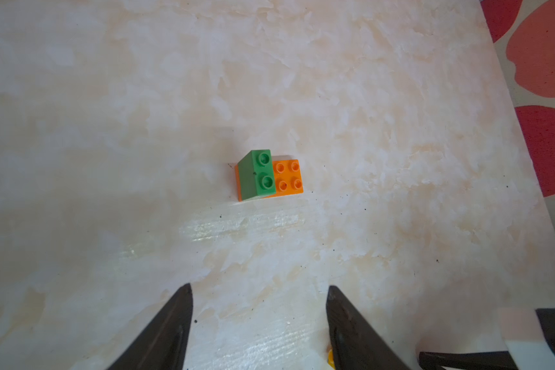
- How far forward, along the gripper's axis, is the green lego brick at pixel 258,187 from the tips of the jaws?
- About 7.1 cm.
